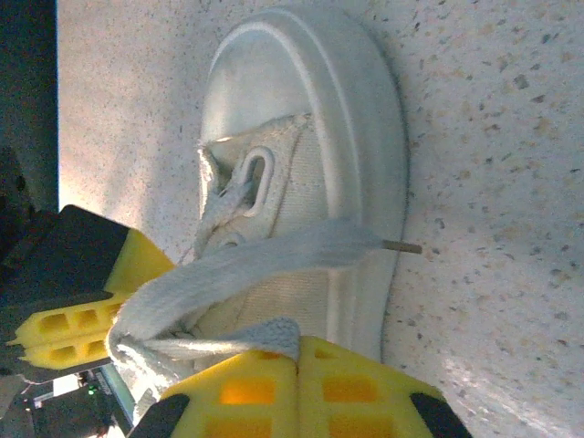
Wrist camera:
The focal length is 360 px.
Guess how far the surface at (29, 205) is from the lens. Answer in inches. 6.2 inches
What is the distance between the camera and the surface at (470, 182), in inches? 4.9 inches
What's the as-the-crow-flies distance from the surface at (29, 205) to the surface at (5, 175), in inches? 0.8 inches
